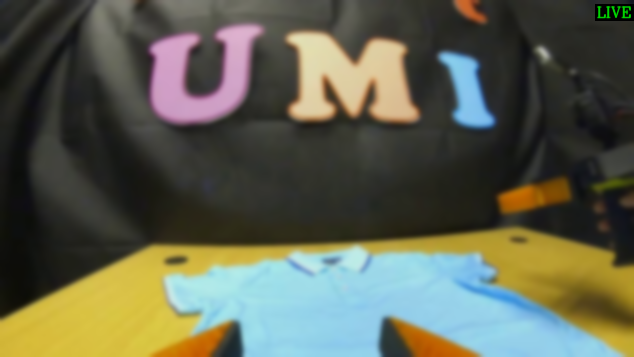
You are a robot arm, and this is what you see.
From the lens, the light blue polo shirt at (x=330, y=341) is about 0.213 m away.
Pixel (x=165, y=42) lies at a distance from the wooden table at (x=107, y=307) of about 0.770 m.
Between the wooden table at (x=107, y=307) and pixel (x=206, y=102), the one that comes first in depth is the wooden table at (x=107, y=307).
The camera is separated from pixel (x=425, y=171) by 0.676 m.
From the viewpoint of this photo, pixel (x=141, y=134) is 0.607 m away.
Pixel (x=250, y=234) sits 0.638 m from the camera.
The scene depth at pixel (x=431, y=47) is 0.701 m.
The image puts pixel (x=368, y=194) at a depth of 0.661 m.
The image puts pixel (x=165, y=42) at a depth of 0.623 m.
